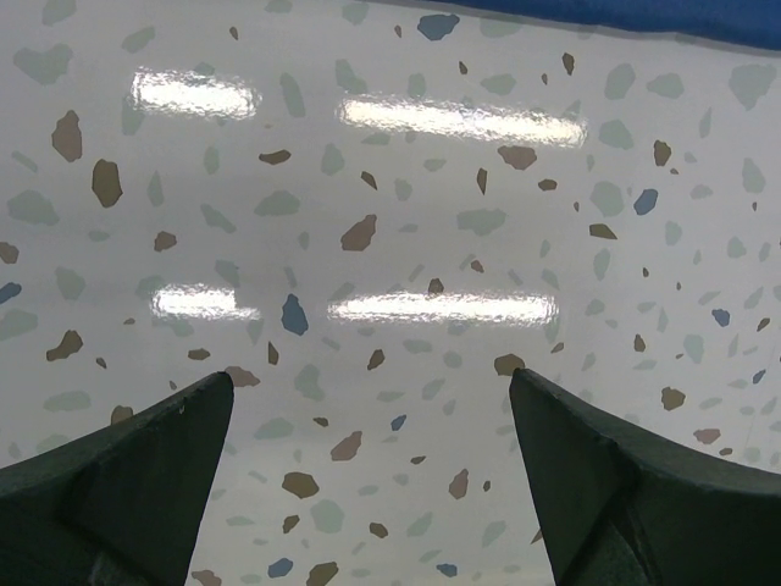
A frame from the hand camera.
Question: From the wrist camera view, how far is the blue cloth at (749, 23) from the fingertips? Give it in metres. Roughly is fine. Tell me briefly.
Answer: Distance from the fingertips to the blue cloth: 0.26 meters.

